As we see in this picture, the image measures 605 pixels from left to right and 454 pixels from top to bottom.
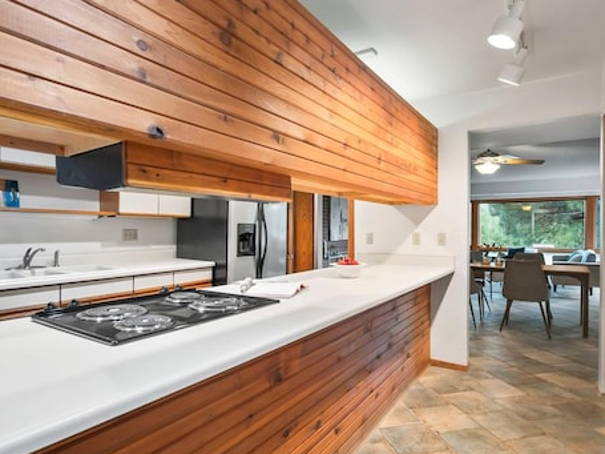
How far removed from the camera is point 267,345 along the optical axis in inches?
45.4

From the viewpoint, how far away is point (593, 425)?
8.12 ft

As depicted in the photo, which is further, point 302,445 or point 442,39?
point 442,39

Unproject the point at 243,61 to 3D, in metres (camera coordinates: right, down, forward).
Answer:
(-0.20, -0.56, 1.32)

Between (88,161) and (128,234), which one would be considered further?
(128,234)

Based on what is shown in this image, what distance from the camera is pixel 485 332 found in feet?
15.3

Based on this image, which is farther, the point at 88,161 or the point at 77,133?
the point at 88,161

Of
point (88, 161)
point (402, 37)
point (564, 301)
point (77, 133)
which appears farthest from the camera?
point (564, 301)

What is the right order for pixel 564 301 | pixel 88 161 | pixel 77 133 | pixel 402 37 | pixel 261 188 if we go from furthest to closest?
pixel 564 301, pixel 402 37, pixel 261 188, pixel 88 161, pixel 77 133

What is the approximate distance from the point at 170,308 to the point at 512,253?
741cm

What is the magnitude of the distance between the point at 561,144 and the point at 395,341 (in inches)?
175

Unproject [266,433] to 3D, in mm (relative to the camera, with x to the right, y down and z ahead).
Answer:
(-135, 771, 1453)

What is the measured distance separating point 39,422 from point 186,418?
20.6 inches

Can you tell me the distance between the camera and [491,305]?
648 centimetres

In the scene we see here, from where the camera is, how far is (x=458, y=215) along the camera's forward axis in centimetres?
344

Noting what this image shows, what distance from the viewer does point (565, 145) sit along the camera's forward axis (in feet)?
18.1

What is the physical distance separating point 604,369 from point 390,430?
1.82m

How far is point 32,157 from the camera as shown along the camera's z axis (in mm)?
2797

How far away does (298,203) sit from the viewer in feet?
17.8

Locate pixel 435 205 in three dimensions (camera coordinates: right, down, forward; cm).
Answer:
(120, -19, 353)

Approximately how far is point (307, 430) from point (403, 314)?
1.41 metres

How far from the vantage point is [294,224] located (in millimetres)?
5340

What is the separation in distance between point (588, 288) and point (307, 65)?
15.7 feet
